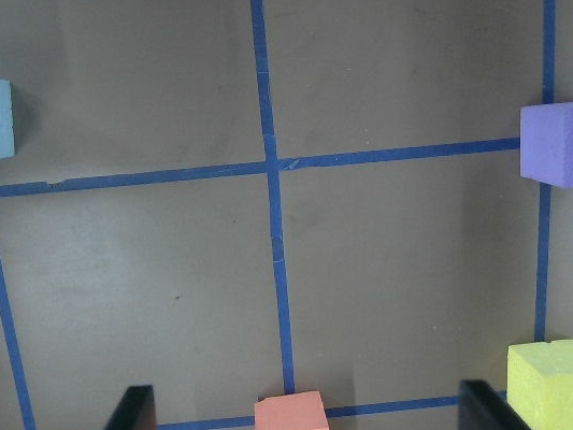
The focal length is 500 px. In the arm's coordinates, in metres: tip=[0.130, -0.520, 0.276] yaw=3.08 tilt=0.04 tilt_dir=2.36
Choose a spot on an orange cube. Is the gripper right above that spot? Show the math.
Orange cube: pixel (291, 428)
Where the gripper would land: (271, 237)
Gap right in the image ≈ 0.012 m
Gap up in the image ≈ -0.155 m
Image right, in the arm's axes = (cos(yaw), sin(yaw)) = (cos(3.08), sin(3.08)) = (-0.998, 0.062)
Image up, in the arm's axes = (-sin(yaw), cos(yaw)) = (-0.062, -0.998)
Move = gap right × image right + gap up × image up = 0.012 × (-0.998, 0.062) + (-0.155) × (-0.062, -0.998) = (-0.002, 0.155) m
New position = tip + move = (0.130, -0.520) + (-0.002, 0.155) = (0.128, -0.365) m
Length of the move = √((-0.002)² + 0.155²) = 0.155 m
Lined up (within 0.02 m)? 0.155 ≥ 0.02, so no
